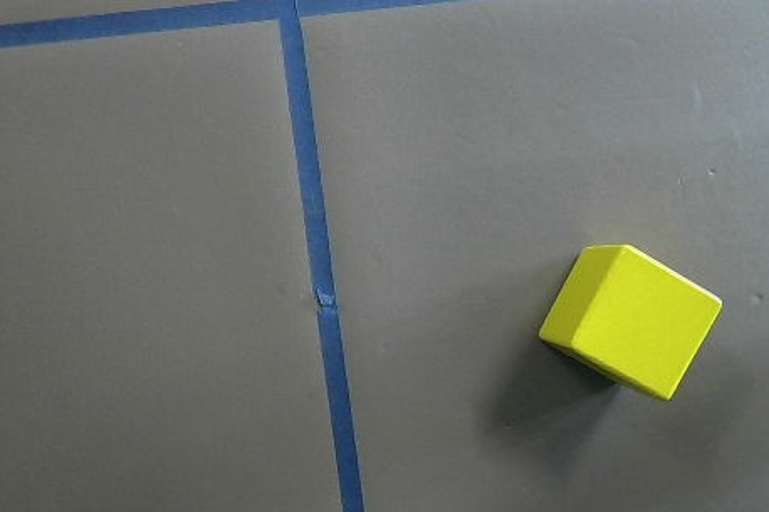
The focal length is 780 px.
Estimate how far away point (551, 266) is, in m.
0.36
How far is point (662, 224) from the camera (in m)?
0.37
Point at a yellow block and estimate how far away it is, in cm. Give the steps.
Pixel: (625, 316)
Edge pixels: (567, 282), (695, 352)
Size in the image = sqrt((695 - 567)^2 + (352 - 282)^2) = 146 px
True size: about 6.2 cm
Depth = focal length * true size / size in the image = 780 * 6.2 / 146 = 33.1 cm
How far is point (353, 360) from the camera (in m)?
0.36
